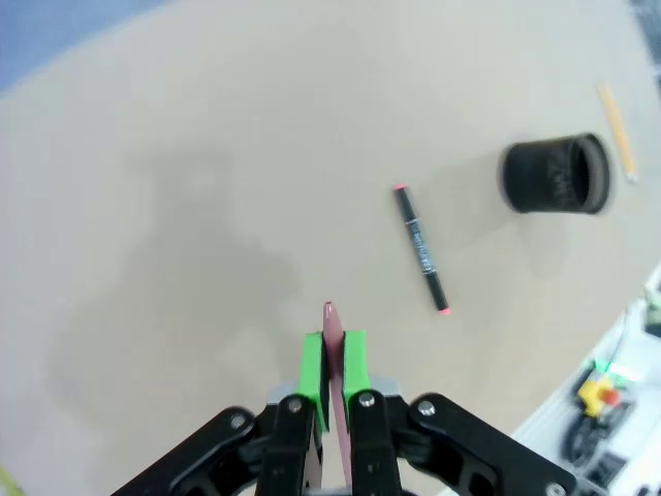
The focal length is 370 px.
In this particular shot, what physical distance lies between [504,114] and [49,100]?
451 mm

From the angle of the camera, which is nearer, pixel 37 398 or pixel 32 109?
pixel 32 109

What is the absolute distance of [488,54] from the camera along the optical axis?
354mm

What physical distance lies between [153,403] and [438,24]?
1.504ft

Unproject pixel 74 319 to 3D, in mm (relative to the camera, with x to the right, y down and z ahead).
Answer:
(-214, 52, 256)

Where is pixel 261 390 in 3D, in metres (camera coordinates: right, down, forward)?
(-0.064, 0.118, 0.315)

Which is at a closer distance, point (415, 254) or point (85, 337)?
point (85, 337)

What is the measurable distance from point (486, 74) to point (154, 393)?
0.459 m

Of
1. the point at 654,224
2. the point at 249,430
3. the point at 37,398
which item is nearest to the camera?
the point at 249,430

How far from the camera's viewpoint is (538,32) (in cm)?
37.8

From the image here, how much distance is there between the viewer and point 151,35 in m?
0.247

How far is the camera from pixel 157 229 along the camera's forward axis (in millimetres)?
274

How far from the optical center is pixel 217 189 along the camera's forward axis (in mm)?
285

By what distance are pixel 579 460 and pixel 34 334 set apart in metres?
1.064

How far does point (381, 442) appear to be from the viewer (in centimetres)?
8.7

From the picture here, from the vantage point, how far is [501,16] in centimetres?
35.5

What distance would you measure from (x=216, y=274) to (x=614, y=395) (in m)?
0.800

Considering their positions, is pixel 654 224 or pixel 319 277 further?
pixel 654 224

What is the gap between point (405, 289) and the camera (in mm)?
351

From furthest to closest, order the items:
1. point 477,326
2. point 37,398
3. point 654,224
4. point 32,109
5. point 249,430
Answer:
point 654,224 → point 477,326 → point 37,398 → point 32,109 → point 249,430

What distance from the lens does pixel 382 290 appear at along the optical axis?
0.343 meters

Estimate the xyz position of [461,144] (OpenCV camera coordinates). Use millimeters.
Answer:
(129, -115, 354)

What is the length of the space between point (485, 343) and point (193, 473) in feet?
1.232
